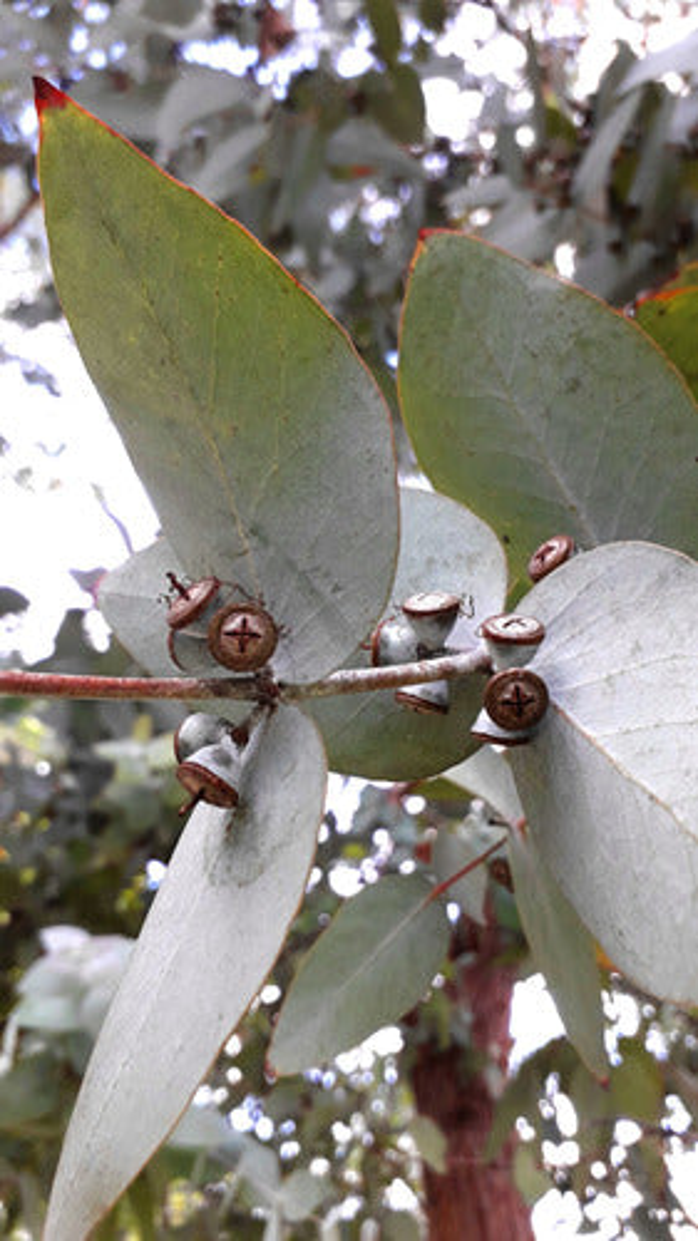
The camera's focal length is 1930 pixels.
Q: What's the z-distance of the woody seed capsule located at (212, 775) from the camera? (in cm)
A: 22.7
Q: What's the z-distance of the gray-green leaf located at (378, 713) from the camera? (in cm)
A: 26.5
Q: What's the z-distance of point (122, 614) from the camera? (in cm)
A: 27.4
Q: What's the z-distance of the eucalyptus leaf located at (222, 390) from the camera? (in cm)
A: 22.9
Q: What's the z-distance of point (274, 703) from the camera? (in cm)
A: 23.7
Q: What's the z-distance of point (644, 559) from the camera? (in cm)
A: 22.6
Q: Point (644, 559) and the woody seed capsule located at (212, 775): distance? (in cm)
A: 5.7
